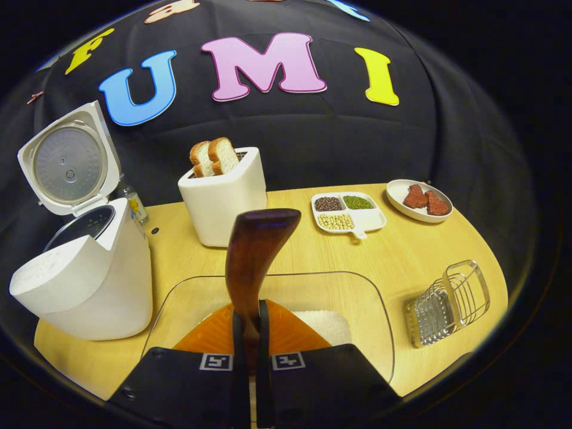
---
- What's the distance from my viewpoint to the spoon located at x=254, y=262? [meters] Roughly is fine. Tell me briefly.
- 0.08 meters, roughly.
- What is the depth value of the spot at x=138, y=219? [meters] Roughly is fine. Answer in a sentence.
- I'd estimate 0.45 meters.
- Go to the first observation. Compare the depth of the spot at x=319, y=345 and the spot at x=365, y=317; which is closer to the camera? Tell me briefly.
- The spot at x=319, y=345, by the look of it.
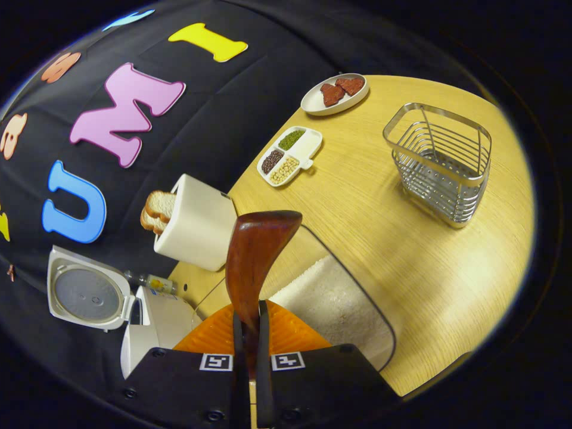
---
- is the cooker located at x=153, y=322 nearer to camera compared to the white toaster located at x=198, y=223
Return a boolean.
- True
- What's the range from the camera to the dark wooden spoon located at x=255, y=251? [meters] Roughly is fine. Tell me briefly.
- Around 0.08 meters.
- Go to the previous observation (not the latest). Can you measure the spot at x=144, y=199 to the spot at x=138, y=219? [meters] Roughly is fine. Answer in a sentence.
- I'd say 0.21 meters.
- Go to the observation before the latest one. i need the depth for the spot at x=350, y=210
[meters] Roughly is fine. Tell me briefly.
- Looks like 0.42 meters.
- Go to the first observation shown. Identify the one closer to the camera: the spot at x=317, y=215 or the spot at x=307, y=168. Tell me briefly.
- The spot at x=317, y=215, by the look of it.
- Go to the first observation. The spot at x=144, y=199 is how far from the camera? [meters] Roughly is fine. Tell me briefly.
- Close to 0.61 meters.
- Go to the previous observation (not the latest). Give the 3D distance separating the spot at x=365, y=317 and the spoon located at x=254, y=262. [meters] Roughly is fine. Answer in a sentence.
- My estimate is 0.23 meters.
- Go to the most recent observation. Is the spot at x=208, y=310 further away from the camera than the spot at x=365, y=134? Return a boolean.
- True
